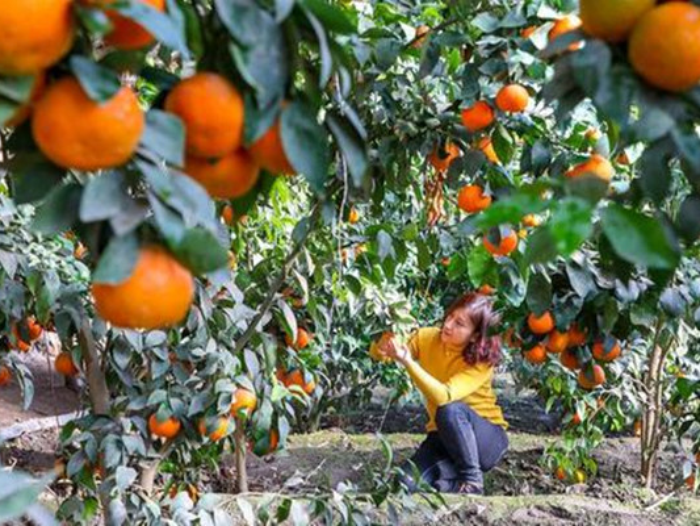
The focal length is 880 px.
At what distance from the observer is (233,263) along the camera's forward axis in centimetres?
212

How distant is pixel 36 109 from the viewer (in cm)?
56

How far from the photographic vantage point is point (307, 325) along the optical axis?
2.48m

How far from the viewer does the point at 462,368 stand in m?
3.18

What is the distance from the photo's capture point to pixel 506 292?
70.1 inches

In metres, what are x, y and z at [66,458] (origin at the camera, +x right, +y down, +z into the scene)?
(-0.63, 0.44, 1.96)

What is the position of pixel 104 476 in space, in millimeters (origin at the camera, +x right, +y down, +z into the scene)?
(-482, 419, 1723)

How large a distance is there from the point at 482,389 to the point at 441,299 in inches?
74.5

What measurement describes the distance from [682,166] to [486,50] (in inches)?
35.2

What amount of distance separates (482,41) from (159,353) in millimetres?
886

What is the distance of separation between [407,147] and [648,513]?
129 centimetres

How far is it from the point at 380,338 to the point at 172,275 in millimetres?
2337

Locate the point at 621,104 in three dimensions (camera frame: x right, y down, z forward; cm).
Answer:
(19, -11, 61)

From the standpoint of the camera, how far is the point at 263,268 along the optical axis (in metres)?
2.16

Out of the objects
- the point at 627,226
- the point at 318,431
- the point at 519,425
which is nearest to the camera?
the point at 627,226

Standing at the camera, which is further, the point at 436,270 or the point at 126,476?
the point at 436,270

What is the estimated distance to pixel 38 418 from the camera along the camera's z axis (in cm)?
348

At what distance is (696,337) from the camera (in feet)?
9.10

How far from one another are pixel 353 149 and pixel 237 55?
15 centimetres

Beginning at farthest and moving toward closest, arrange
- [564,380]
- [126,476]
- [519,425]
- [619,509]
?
1. [519,425]
2. [564,380]
3. [619,509]
4. [126,476]

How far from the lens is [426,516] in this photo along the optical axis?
1937 mm

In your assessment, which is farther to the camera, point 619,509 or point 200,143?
point 619,509

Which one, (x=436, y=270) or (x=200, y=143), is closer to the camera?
(x=200, y=143)
